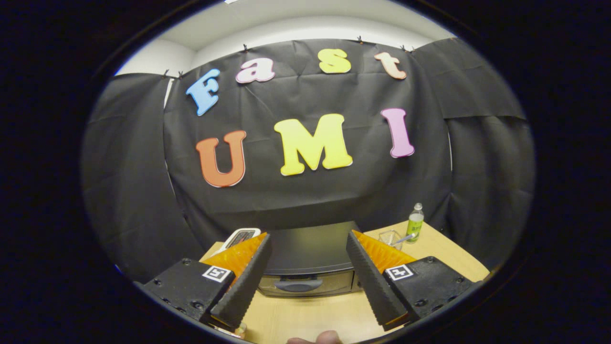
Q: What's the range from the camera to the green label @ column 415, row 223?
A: about 444 mm
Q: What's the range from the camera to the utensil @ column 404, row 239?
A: about 434 mm
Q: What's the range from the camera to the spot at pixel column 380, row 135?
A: about 718 mm
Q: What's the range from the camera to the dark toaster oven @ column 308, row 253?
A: about 343 mm
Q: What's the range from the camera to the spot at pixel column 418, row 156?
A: about 730 mm
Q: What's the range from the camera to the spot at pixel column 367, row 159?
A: about 726 mm
